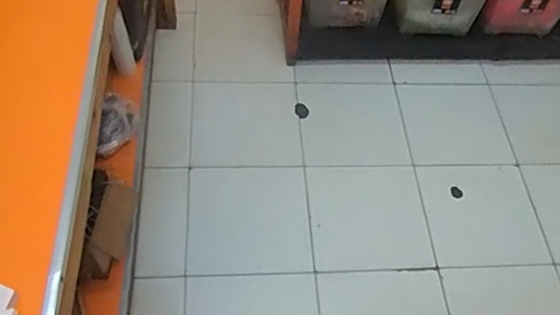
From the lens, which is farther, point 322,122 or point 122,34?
point 322,122

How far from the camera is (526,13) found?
209.2cm

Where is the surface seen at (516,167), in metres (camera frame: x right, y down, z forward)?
(0.897, 0.040, 1.921)

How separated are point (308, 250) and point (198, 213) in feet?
1.31

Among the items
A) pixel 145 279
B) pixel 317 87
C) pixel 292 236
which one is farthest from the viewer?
pixel 317 87

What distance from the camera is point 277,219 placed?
5.807ft

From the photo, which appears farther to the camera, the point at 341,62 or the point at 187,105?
the point at 341,62

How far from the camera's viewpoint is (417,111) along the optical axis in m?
2.07

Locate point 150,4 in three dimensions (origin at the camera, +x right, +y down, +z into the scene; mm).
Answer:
(-470, -552, 1918)

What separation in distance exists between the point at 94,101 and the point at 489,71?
1.85 meters

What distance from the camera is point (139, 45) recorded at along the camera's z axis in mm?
1801

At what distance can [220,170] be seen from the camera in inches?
73.07

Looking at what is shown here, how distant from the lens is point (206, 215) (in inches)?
69.07

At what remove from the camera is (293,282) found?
1.63 meters

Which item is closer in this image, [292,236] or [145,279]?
[145,279]

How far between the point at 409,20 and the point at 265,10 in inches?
25.01

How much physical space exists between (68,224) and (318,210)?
3.831 feet

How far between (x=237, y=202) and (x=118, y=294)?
1.857ft

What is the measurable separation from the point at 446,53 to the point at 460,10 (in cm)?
25.5

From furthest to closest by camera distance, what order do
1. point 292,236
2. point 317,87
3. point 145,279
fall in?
point 317,87 → point 292,236 → point 145,279

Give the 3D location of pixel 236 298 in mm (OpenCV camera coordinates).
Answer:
(-138, 449, 1599)

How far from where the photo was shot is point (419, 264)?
67.48 inches

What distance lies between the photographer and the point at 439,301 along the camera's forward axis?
1631mm
